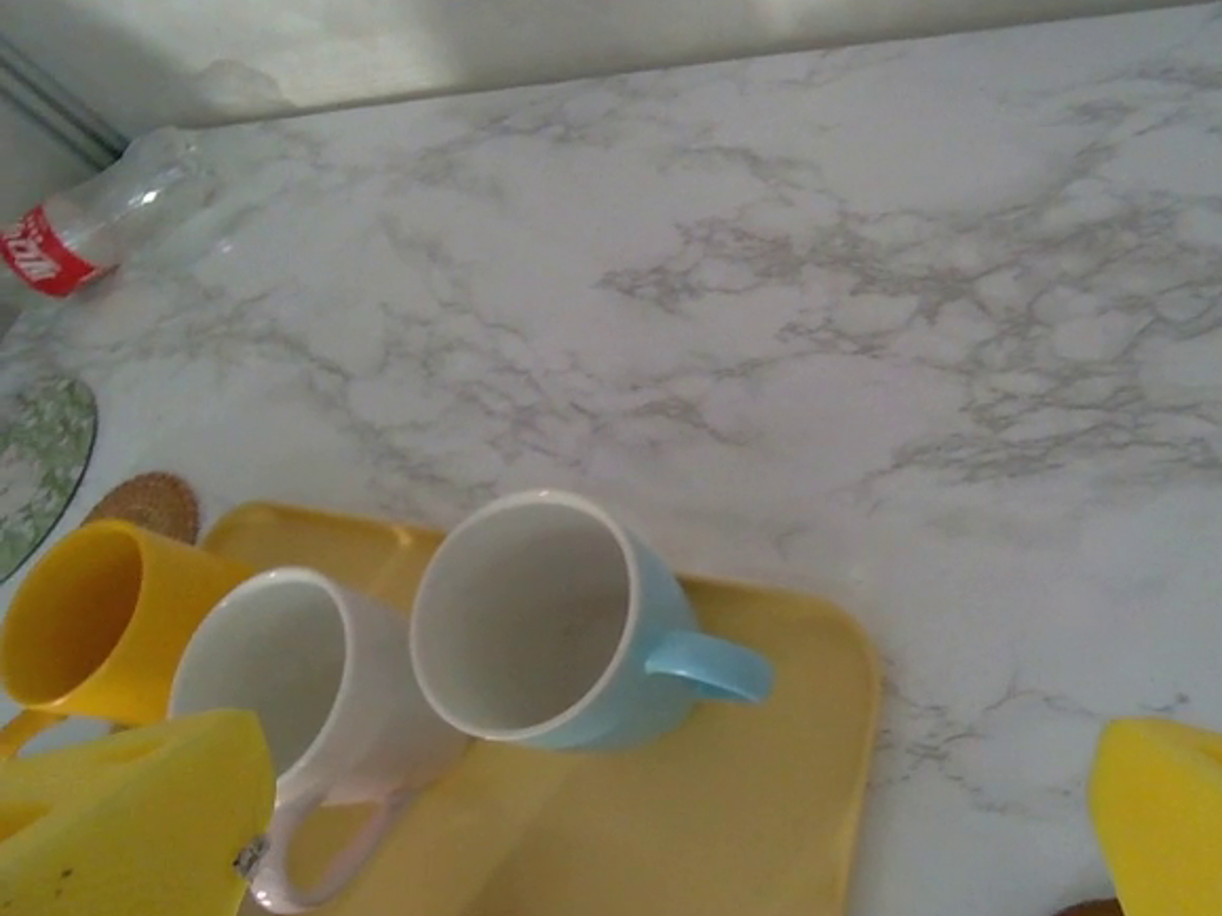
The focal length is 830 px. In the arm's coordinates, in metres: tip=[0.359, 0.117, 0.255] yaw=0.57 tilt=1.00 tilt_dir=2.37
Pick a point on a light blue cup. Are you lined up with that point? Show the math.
Light blue cup: pixel (556, 630)
Spot straight below the gripper: (910, 871)
Offset right in the picture ≈ -0.129 m
Offset up in the picture ≈ 0.090 m
Picture right, in the arm's axes = (cos(yaw), sin(yaw)) = (cos(0.57), sin(0.57)) = (0.842, 0.540)
Picture up, in the arm's axes = (-sin(yaw), cos(yaw)) = (-0.540, 0.842)
Move = offset right · picture right + offset up · picture up = -0.129 · (0.842, 0.540) + 0.090 · (-0.540, 0.842) = (-0.157, 0.006) m
New position = tip + move = (0.359, 0.117) + (-0.157, 0.006) = (0.202, 0.123) m
Length of the move = √((-0.157)² + 0.006²) = 0.157 m
Lined up (within 0.02 m)? 0.157 ≥ 0.02, so no
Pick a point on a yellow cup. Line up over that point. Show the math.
Yellow cup: pixel (106, 613)
Spot straight below the gripper: (910, 871)
Offset right in the picture ≈ -0.346 m
Offset up in the picture ≈ 0.105 m
Picture right, in the arm's axes = (cos(yaw), sin(yaw)) = (cos(0.57), sin(0.57)) = (0.842, 0.540)
Picture up, in the arm's axes = (-sin(yaw), cos(yaw)) = (-0.540, 0.842)
Move = offset right · picture right + offset up · picture up = -0.346 · (0.842, 0.540) + 0.105 · (-0.540, 0.842) = (-0.348, -0.098) m
New position = tip + move = (0.359, 0.117) + (-0.348, -0.098) = (0.011, 0.019) m
Length of the move = √((-0.348)² + (-0.098)²) = 0.362 m
Lined up already (within 0.02 m)? 0.362 ≥ 0.02, so no
